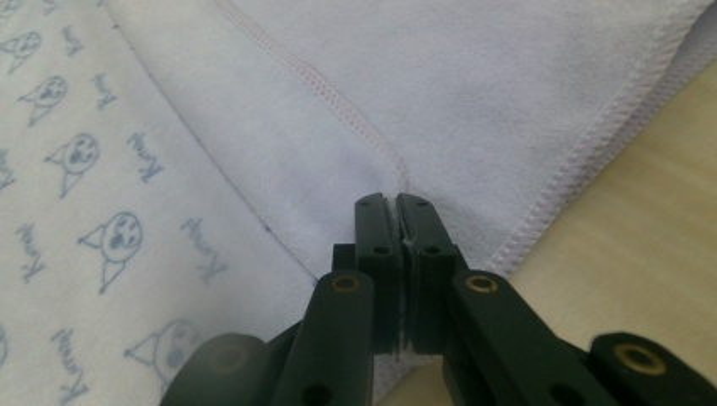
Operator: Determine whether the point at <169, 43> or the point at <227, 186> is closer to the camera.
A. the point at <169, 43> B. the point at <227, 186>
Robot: B.
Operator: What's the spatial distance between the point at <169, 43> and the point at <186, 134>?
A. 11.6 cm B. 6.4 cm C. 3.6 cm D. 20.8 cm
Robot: B.
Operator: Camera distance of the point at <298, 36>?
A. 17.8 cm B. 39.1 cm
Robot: A.
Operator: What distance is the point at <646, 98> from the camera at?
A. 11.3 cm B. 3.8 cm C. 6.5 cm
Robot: A.
